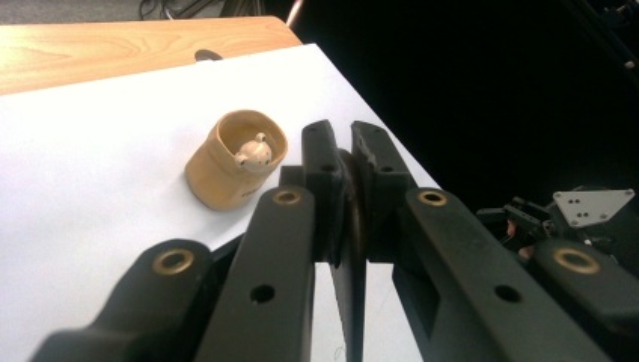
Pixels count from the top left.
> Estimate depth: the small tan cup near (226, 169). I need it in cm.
29.3
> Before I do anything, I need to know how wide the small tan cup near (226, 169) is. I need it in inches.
2.6
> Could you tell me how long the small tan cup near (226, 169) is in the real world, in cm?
10.7
